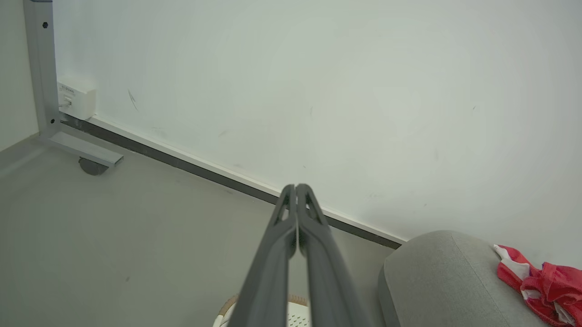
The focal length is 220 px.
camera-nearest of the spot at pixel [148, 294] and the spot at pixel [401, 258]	spot at pixel [148, 294]
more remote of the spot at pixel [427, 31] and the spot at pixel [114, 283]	spot at pixel [427, 31]
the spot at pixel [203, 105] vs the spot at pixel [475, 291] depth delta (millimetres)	180
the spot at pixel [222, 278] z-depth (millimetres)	547
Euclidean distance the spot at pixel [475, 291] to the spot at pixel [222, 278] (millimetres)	574
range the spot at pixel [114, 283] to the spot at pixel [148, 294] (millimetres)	70
